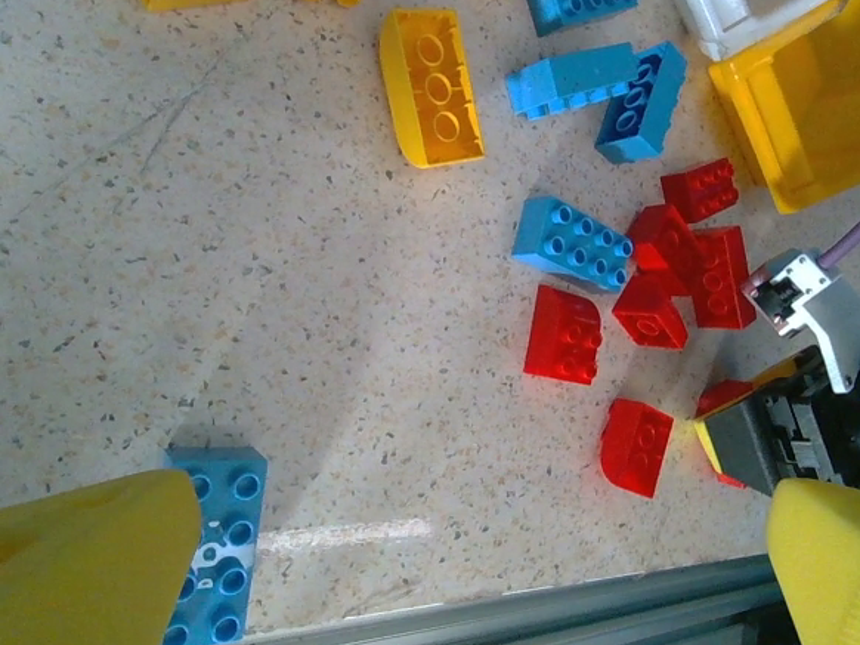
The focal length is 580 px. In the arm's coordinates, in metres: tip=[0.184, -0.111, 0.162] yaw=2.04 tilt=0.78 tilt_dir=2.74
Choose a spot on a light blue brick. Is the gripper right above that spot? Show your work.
Light blue brick: pixel (215, 562)
Going straight down, the gripper lands at: (236, 383)
Offset right in the picture ≈ -0.012 m
Offset up in the picture ≈ -0.057 m
Picture right, in the arm's axes = (cos(yaw), sin(yaw)) = (cos(2.04), sin(2.04)) = (-0.452, 0.892)
Picture up, in the arm's axes = (-sin(yaw), cos(yaw)) = (-0.892, -0.452)
Move = offset right · picture right + offset up · picture up = -0.012 · (-0.452, 0.892) + (-0.057) · (-0.892, -0.452) = (0.056, 0.015) m
Goal = tip + move = (0.184, -0.111) + (0.056, 0.015) = (0.240, -0.096) m
Distance to move = √(0.056² + 0.015²) = 0.058 m
Lined up (within 0.02 m)? 0.058 ≥ 0.02, so no
